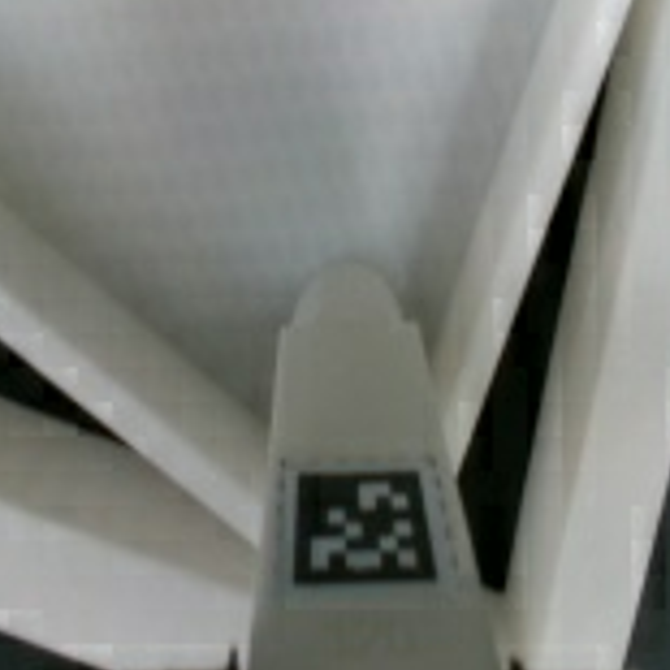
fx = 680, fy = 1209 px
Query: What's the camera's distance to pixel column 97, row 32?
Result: ~16.9 centimeters
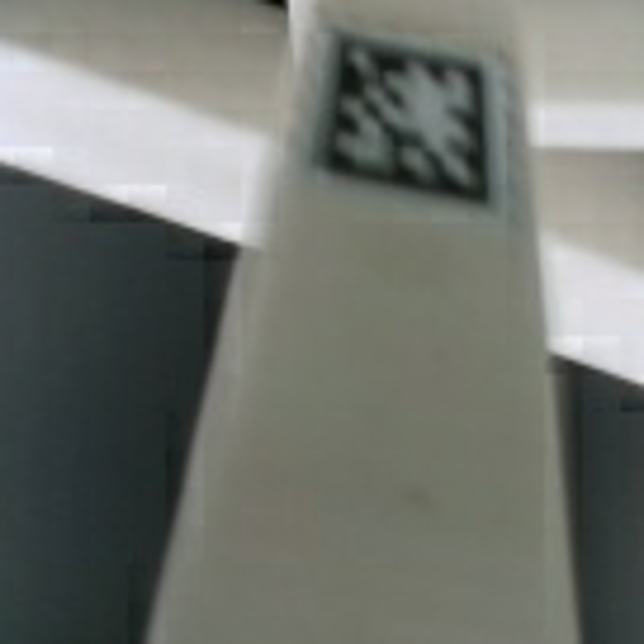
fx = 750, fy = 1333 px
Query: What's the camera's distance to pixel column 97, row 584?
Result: ~31.8 centimeters
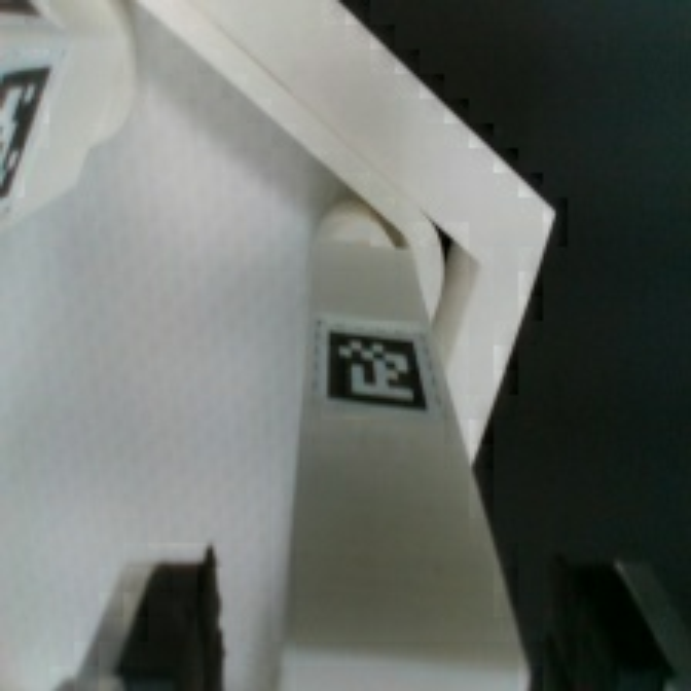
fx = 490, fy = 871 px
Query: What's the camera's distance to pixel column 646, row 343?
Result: ~21.8 centimeters
